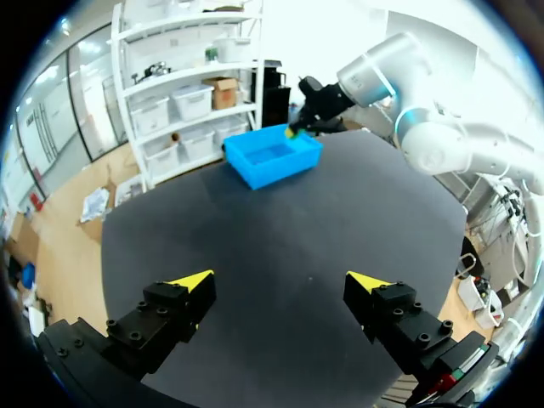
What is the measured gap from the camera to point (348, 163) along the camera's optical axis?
560 mm

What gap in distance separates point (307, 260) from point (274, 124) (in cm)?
180.2

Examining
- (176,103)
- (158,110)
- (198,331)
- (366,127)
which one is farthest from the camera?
(366,127)

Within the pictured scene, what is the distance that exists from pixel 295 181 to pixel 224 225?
0.218 metres

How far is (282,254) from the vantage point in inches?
12.73

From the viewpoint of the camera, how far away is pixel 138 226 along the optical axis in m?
0.318

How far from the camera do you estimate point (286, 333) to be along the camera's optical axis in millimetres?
229

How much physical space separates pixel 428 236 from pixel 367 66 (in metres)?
0.456

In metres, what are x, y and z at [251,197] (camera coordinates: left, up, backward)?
(0.067, 0.024, -0.414)

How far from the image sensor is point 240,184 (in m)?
0.442

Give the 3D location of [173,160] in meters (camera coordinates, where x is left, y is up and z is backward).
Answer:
(0.907, 0.410, -1.306)

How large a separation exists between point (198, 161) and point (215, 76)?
89.5 centimetres

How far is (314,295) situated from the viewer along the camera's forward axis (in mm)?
276

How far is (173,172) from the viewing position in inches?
53.53

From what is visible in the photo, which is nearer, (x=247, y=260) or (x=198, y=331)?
(x=198, y=331)

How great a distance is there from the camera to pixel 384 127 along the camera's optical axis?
96.99 inches

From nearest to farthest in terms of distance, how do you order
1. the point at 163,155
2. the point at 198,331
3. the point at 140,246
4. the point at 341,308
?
the point at 198,331
the point at 341,308
the point at 140,246
the point at 163,155

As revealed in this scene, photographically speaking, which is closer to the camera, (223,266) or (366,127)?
(223,266)

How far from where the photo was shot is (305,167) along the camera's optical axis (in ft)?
1.646

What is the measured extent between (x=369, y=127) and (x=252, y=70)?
2.293 m

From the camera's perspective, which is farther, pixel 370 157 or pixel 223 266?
pixel 370 157

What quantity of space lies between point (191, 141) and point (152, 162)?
0.385 m

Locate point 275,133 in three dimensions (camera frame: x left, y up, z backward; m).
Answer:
(0.013, 0.243, -0.544)
